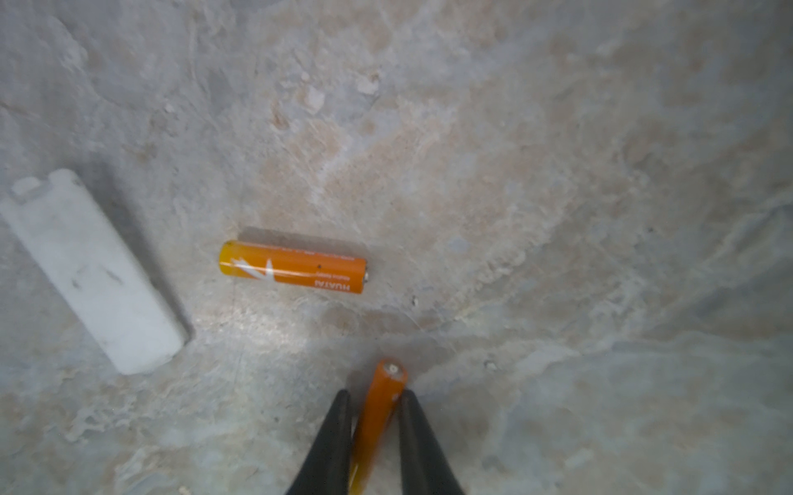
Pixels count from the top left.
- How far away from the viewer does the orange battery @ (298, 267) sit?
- 8.0 cm
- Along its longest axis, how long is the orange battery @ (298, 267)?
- 4.2 cm
